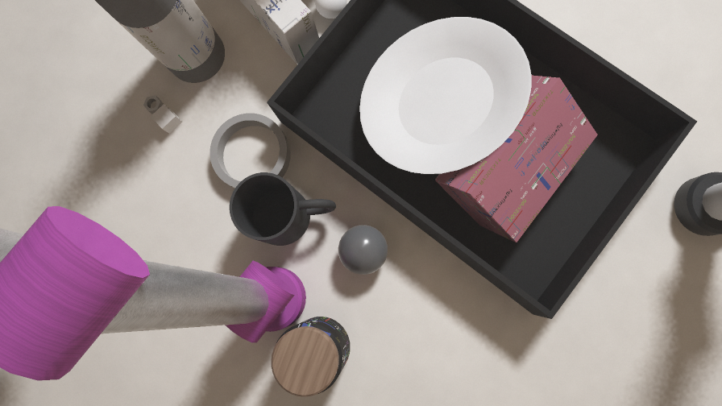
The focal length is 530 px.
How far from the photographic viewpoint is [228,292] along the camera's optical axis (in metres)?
0.411

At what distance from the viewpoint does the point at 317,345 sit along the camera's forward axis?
50.5 cm

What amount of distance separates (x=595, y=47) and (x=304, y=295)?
465mm

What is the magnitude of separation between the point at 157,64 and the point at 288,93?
7.95 inches

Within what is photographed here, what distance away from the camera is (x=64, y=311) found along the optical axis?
23.2 centimetres

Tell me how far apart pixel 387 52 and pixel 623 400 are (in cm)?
48.0

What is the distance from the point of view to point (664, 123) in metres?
0.592

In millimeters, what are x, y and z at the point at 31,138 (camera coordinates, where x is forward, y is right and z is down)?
(682, -422, -82)

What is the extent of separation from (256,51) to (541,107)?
1.179 ft

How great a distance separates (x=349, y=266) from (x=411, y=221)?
9.6 centimetres

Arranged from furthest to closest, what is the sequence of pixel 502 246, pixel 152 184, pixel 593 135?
pixel 152 184, pixel 502 246, pixel 593 135

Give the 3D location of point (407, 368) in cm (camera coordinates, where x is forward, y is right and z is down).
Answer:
(61.3, 5.3, 19.1)

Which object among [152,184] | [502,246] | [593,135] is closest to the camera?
[593,135]

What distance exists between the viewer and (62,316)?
0.760 ft

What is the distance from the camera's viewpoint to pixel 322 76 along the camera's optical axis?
2.187 feet

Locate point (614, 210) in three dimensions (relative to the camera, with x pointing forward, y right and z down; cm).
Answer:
(58.3, 27.8, 0.8)

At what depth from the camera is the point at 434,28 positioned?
62.0cm

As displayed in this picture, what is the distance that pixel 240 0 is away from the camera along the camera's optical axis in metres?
0.685

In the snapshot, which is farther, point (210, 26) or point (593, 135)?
point (210, 26)

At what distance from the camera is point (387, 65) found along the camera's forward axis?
0.633 m

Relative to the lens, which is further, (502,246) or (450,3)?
(450,3)

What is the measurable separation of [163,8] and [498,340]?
1.650 ft

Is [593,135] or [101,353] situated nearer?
[593,135]
